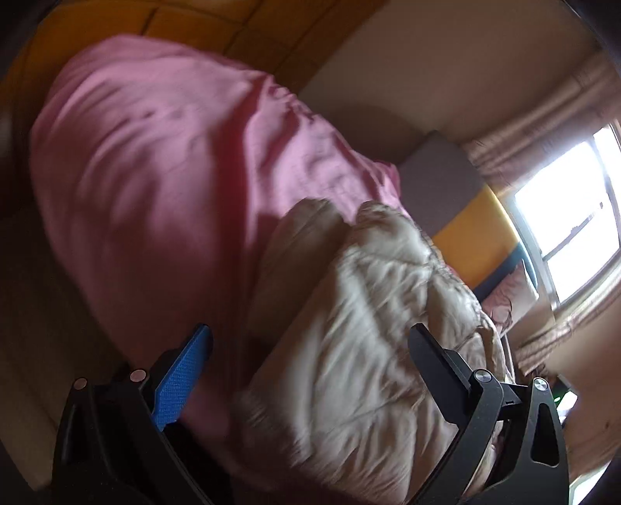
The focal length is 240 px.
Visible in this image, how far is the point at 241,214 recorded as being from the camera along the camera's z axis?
21.7cm

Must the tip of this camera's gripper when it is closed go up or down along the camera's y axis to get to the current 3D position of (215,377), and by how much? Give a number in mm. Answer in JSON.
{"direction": "down", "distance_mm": 42}

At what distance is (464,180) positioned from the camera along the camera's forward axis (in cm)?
99.5

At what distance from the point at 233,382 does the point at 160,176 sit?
0.186 meters

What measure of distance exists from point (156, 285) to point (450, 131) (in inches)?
60.49

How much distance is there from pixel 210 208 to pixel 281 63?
51.52 inches

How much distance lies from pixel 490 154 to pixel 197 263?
1.490 metres

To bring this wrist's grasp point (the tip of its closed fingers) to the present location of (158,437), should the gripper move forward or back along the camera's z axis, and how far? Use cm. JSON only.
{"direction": "back", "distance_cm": 9.2}

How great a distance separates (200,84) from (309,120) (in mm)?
278

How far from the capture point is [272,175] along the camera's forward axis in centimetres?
29.1

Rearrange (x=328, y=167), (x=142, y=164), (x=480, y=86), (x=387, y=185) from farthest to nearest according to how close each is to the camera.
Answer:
(x=480, y=86), (x=387, y=185), (x=328, y=167), (x=142, y=164)

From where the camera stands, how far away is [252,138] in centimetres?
29.5

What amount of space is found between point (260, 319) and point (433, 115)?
1509 millimetres

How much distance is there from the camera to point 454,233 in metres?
1.063

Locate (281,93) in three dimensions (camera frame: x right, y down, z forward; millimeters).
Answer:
(-77, -440, 523)

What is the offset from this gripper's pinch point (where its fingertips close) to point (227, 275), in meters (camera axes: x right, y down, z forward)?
(-0.065, -0.023, 0.051)

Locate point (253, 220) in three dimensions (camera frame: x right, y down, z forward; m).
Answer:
(-0.055, -0.038, 0.224)

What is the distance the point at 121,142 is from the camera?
0.166 metres

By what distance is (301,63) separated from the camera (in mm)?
1091

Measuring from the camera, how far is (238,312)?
170mm

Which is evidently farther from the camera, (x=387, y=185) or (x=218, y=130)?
(x=387, y=185)

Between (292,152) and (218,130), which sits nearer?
(218,130)

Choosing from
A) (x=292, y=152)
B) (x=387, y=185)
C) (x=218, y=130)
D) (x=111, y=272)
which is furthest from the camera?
(x=387, y=185)

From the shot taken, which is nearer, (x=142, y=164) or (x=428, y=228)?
(x=142, y=164)

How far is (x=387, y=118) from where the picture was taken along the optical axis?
1233 millimetres

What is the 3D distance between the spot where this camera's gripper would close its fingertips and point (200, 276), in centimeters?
9.3

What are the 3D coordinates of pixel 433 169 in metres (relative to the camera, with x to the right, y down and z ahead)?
(0.612, -0.453, 1.028)
